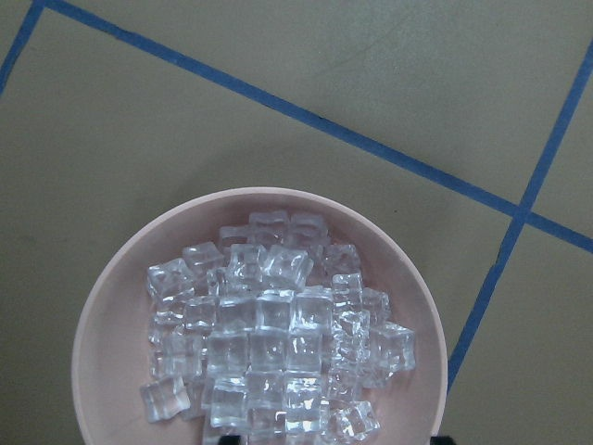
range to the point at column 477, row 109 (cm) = 33.0
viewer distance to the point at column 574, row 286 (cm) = 33.2
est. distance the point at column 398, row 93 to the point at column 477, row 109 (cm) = 6.2
